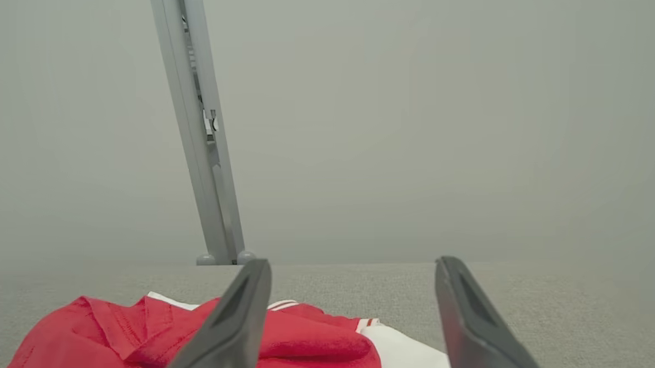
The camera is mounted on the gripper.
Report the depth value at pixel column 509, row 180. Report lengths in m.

~0.638 metres.

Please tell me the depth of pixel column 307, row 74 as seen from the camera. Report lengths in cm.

~62.7 centimetres.

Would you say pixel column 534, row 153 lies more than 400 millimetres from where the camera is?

Yes.

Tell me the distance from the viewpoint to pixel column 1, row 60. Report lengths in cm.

~66.7 centimetres.

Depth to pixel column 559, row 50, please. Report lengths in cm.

~56.4 centimetres.

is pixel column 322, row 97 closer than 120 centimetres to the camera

Yes.

